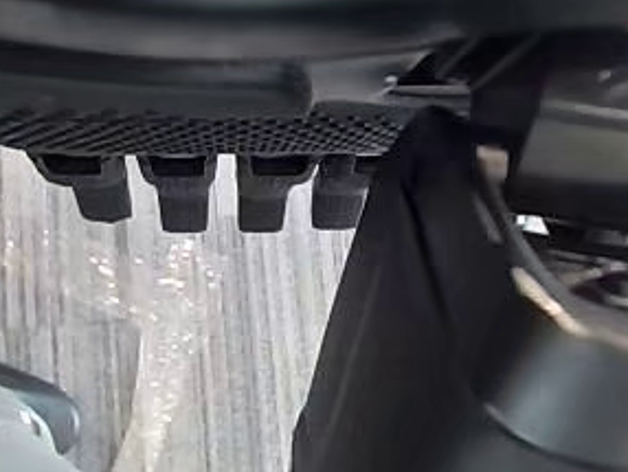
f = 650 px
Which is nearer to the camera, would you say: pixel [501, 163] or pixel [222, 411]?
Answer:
pixel [501, 163]
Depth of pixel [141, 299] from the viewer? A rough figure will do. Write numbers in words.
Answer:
twenty-one inches
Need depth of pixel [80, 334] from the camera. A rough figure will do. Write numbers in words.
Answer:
twenty inches
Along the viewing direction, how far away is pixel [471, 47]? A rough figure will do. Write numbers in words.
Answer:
two inches
